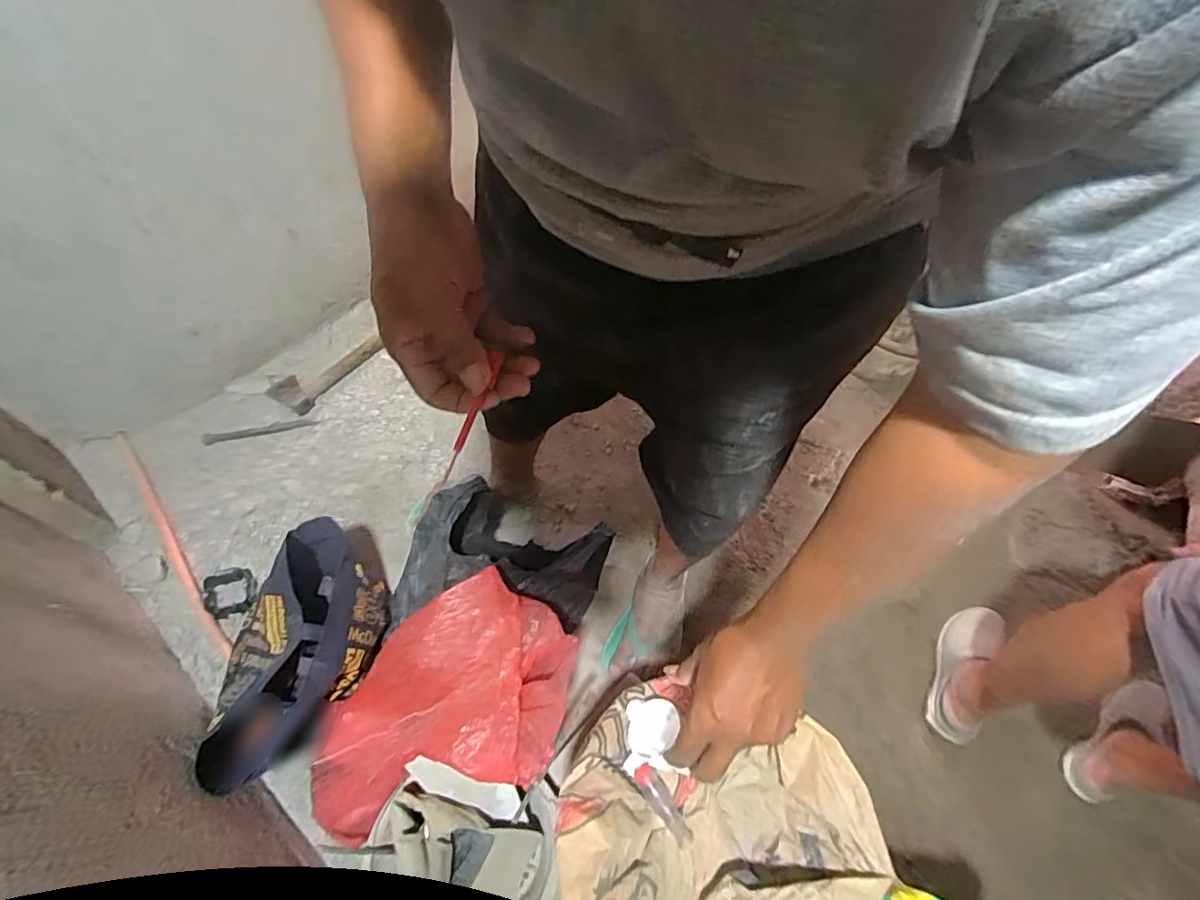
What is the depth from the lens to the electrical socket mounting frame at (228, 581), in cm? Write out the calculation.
Opposite edges: (200, 592), (257, 592)
Physical size parallel to the image plane ≈ 10.0 cm
Apparent size = 257 − 200 = 57 px
Focal length ≈ 570 px
Distance = focal length × physical size / apparent size = 570 × 10.0 / 57 = 100.0 cm
